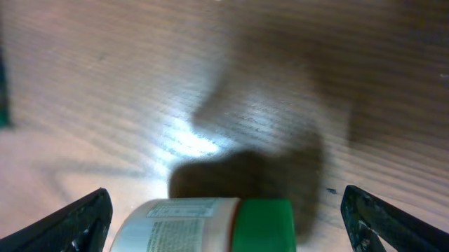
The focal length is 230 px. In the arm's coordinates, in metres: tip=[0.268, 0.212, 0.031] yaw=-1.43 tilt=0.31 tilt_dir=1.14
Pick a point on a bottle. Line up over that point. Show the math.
Bottle: pixel (201, 224)
Going straight down, the gripper lands at: (241, 166)
Offset right in the image ≈ -0.009 m
Offset up in the image ≈ -0.010 m
Image right, in the arm's axes = (cos(yaw), sin(yaw)) = (cos(-1.43), sin(-1.43)) = (0.140, -0.990)
Image up, in the arm's axes = (-sin(yaw), cos(yaw)) = (0.990, 0.140)
Move = offset right × image right + offset up × image up = -0.009 × (0.140, -0.990) + (-0.010) × (0.990, 0.140) = (-0.011, 0.008) m
New position = tip + move = (0.268, 0.212) + (-0.011, 0.008) = (0.257, 0.220) m
Distance to move = √((-0.011)² + 0.008²) = 0.014 m
Lined up already (within 0.02 m)? 0.014 < 0.02, so yes
